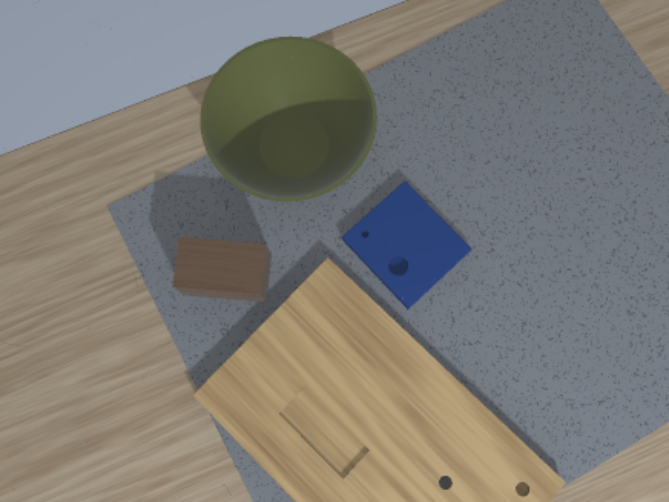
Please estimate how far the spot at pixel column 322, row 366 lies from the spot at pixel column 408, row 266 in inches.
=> 3.6
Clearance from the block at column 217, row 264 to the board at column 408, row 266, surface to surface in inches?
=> 2.0
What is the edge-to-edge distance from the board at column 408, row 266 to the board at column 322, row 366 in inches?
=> 0.5
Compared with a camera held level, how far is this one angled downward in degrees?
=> 78
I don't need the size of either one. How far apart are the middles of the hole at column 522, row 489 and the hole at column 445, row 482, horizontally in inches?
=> 2.0
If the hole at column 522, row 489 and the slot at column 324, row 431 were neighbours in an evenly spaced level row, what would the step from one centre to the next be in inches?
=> 5.3
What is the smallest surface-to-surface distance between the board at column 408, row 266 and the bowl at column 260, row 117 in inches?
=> 1.4
